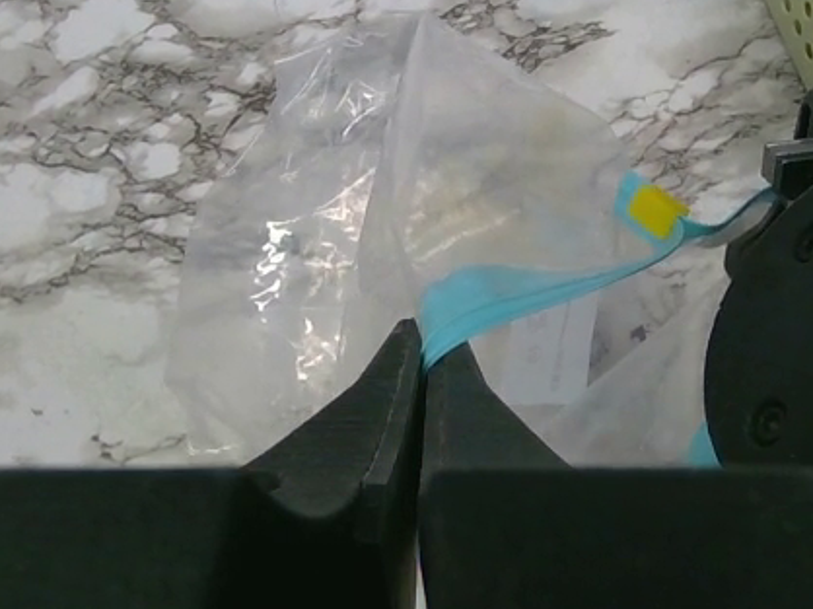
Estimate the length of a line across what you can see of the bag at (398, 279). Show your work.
Actual size: about 21.6 cm
Opposite edges: (216, 183), (587, 380)
Size in the image = sqrt((587 - 216)^2 + (380 - 183)^2) = 420 px
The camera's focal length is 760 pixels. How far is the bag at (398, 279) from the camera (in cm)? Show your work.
Distance from the camera = focal length * actual size / size in the image = 760 * 21.6 / 420 = 39.1 cm
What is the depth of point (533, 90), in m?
0.411
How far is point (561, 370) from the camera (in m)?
0.363
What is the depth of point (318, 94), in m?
0.416
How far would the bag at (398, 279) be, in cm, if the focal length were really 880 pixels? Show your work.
Distance from the camera = focal length * actual size / size in the image = 880 * 21.6 / 420 = 45.3 cm
